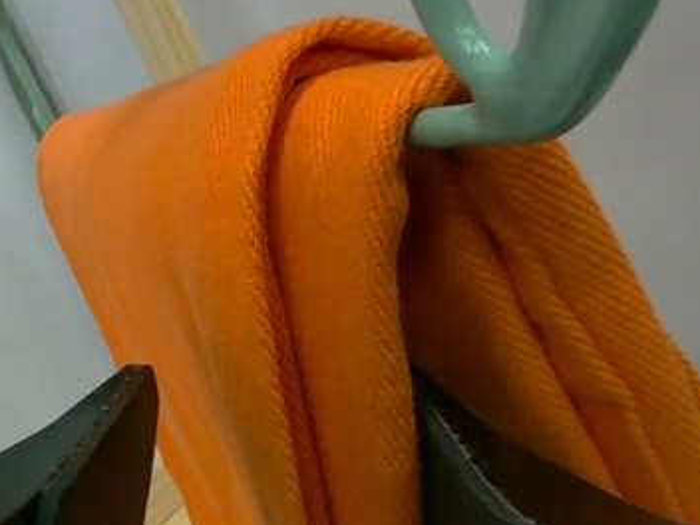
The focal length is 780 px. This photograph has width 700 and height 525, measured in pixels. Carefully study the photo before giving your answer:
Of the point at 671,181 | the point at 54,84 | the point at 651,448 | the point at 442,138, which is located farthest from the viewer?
the point at 54,84

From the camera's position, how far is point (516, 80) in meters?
0.08

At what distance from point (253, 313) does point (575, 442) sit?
0.05m

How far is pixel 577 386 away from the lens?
115mm

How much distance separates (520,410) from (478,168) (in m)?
0.04

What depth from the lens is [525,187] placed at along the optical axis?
0.11m

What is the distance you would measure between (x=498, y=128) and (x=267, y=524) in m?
0.07

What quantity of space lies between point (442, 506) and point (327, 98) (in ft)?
0.18

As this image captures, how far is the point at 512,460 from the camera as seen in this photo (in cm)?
9.7

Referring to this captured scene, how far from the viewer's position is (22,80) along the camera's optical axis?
2.442 feet

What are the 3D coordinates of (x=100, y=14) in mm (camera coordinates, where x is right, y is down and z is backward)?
(-224, -222, -680)

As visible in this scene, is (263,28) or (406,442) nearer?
(406,442)

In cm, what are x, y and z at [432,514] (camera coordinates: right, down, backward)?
(1.1, 3.3, -10.4)

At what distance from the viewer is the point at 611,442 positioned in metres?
0.12

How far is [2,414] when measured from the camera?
72.9cm

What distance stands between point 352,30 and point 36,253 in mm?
729

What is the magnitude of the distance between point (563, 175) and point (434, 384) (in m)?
0.04

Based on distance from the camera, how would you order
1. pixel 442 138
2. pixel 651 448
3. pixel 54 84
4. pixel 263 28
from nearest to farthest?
pixel 442 138 → pixel 651 448 → pixel 263 28 → pixel 54 84

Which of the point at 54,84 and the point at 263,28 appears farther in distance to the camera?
the point at 54,84

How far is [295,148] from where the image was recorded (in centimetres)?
10.6

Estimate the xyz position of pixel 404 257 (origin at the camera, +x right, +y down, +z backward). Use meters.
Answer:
(0.008, -0.001, -0.119)

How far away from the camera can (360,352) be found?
0.10 meters

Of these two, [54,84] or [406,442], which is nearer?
[406,442]
